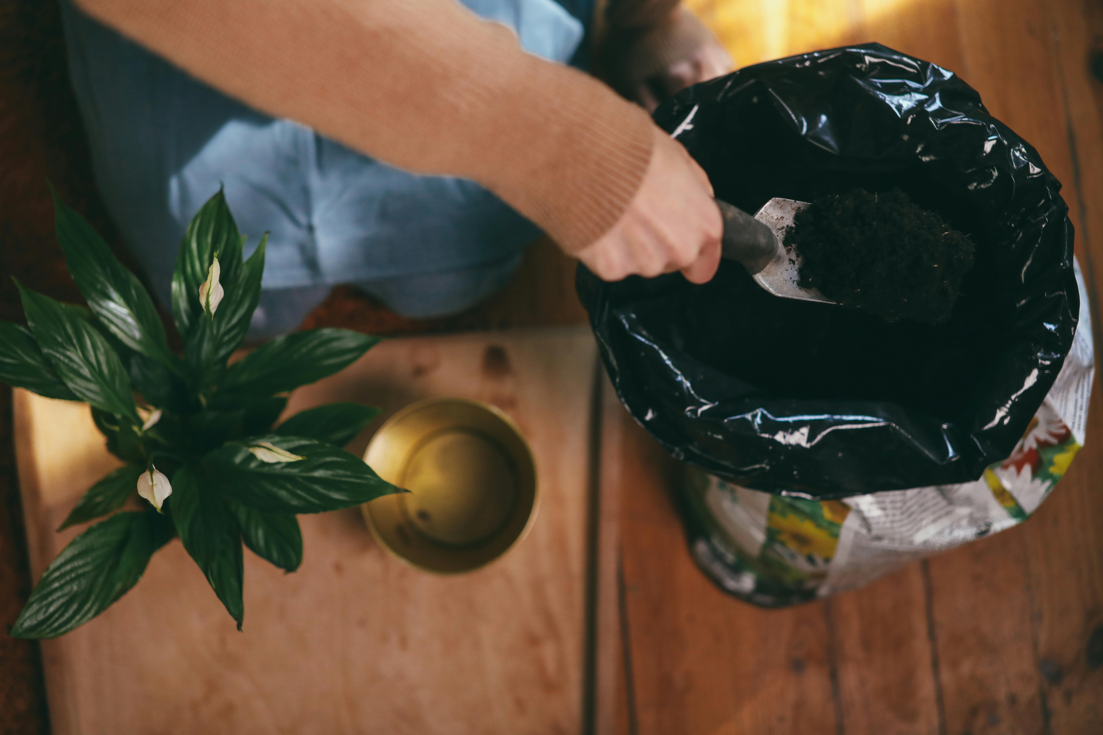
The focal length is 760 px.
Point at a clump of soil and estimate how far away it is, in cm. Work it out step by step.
Location: (880, 255)
Edge pixels: (792, 226), (960, 281)
Size in pixels = √((960 - 792)² + (281 - 226)²) = 177 px
Actual size ≈ 10.9 cm
Distance = focal length × actual size / size in pixels = 760 × 10.9 / 177 = 46.8 cm
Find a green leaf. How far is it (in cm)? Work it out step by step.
Location: (296, 478)
Edge pixels: (203, 461), (399, 489)
Size in pixels = √((399 - 203)² + (489 - 461)²) = 198 px
Actual size ≈ 11.0 cm
Distance = focal length × actual size / size in pixels = 760 × 11.0 / 198 = 42.2 cm
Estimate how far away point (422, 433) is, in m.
0.590
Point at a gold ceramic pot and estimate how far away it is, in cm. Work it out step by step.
Location: (450, 484)
Edge pixels: (450, 398), (452, 572)
Size in pixels = √((452 - 450)² + (572 - 398)²) = 174 px
Actual size ≈ 13.6 cm
Distance = focal length × actual size / size in pixels = 760 × 13.6 / 174 = 59.4 cm
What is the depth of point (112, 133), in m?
0.596
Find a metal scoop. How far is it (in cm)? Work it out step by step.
Location: (767, 247)
Edge pixels: (718, 200), (804, 300)
Size in pixels = √((804 - 718)² + (300 - 200)²) = 132 px
Actual size ≈ 8.9 cm
Distance = focal length × actual size / size in pixels = 760 × 8.9 / 132 = 51.2 cm
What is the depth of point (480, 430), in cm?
59.9
